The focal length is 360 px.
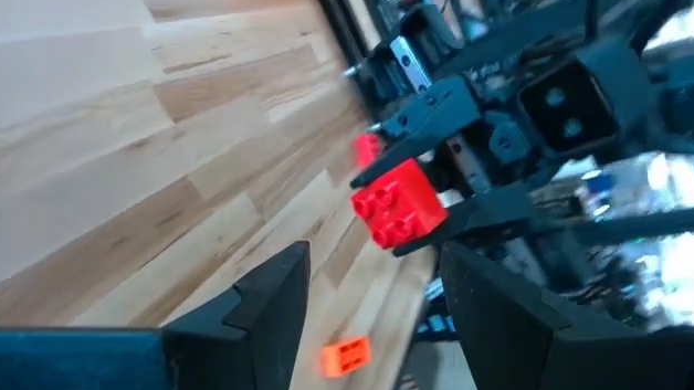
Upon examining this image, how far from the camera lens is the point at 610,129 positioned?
0.174m

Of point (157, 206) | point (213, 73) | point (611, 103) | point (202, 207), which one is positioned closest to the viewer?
point (611, 103)

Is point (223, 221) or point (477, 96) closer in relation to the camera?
point (477, 96)

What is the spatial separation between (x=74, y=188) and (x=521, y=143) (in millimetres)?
297

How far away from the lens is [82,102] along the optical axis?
10.67 inches

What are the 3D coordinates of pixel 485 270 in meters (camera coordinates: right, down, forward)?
(0.033, 0.018, 0.084)

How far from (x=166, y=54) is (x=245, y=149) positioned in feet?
0.382

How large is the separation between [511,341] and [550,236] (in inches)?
6.14

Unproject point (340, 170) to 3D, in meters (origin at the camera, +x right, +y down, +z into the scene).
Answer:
(-0.009, -0.036, 0.533)

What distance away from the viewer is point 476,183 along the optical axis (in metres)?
0.206

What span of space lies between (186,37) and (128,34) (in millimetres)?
60

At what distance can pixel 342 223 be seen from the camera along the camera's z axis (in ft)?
1.658

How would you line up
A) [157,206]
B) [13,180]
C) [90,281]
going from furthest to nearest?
[157,206] → [90,281] → [13,180]

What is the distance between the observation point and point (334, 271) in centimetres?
46.8

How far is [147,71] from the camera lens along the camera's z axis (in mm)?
320

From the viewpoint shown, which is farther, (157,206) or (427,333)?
(427,333)

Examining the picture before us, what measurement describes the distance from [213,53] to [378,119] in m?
0.330

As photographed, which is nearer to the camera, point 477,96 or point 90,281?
point 477,96

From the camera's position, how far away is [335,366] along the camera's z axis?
0.404 meters

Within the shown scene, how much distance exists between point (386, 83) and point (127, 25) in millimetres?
409

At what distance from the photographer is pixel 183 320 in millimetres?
62

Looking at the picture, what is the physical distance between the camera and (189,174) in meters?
0.331

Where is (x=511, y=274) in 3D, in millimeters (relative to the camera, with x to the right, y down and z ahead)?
(38, 18, 82)
